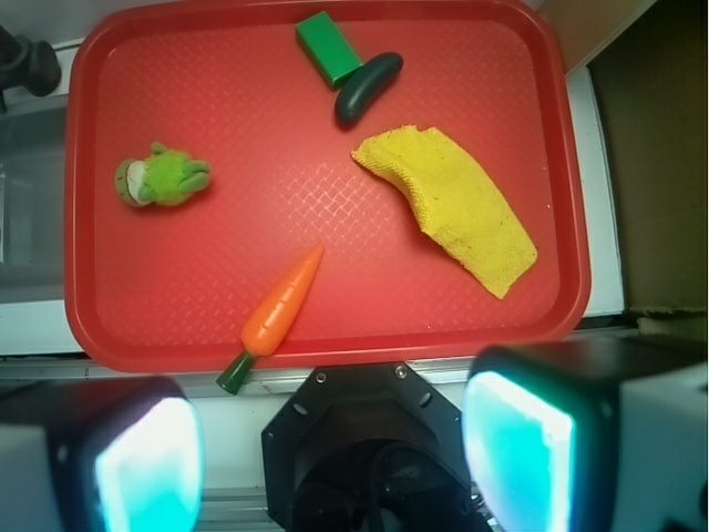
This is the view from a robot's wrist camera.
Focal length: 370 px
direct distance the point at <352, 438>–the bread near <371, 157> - can't see any bread
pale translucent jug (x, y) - not found
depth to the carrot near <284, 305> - 25.8 cm
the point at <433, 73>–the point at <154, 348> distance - 31.2 cm
